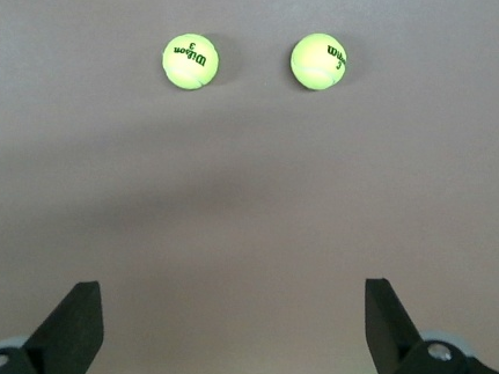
Q1. Quick one: is the yellow-green tennis ball seen at 318,56 under 10 centimetres wide?
A1. Yes.

